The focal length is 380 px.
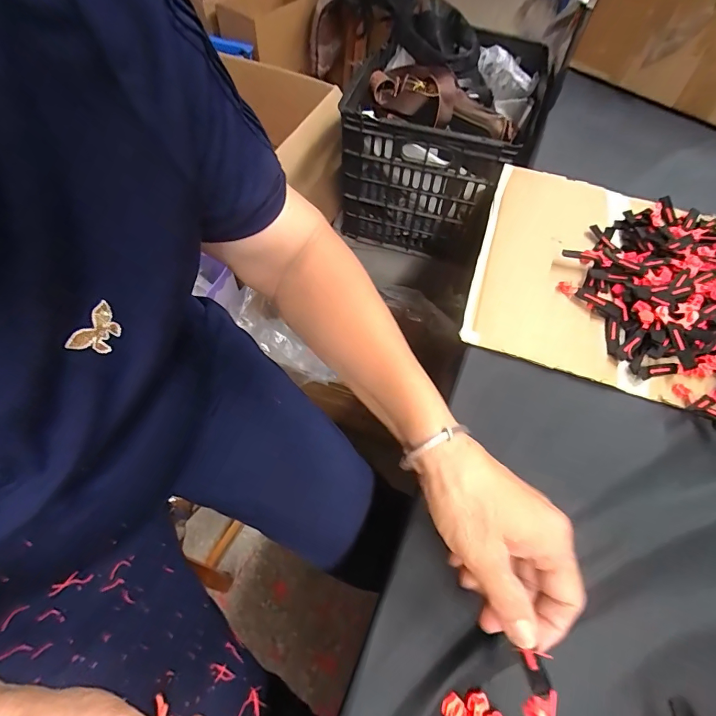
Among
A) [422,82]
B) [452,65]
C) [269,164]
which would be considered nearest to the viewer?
[269,164]

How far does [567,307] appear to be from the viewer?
1.353 feet

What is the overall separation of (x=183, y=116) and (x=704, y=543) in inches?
17.98

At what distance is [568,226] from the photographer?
46.3 centimetres

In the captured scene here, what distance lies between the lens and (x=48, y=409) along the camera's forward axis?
202 mm

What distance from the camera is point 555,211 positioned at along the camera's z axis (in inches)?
18.75

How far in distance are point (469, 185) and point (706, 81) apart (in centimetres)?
36.1

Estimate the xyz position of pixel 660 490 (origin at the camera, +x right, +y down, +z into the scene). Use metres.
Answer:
(0.253, 0.111, 0.319)

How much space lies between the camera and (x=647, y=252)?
0.428m

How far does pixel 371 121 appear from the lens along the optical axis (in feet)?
2.219

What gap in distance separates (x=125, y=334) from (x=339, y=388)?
616 mm

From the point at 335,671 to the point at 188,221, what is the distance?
0.983 meters

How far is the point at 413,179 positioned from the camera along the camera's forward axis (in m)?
0.741

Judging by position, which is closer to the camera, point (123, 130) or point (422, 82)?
point (123, 130)

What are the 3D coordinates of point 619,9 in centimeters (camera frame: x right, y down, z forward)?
(39.6, -52.8, 58.9)

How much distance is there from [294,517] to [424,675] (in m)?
0.213

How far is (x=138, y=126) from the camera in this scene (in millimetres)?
178

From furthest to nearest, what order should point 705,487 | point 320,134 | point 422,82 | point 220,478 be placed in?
point 320,134, point 422,82, point 220,478, point 705,487

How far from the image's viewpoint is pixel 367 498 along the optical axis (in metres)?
0.433

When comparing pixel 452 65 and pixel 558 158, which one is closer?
pixel 558 158

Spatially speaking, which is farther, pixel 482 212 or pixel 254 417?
pixel 482 212

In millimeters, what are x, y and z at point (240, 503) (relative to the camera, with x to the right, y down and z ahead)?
(-132, 163, 429)

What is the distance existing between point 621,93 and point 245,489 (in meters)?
0.838
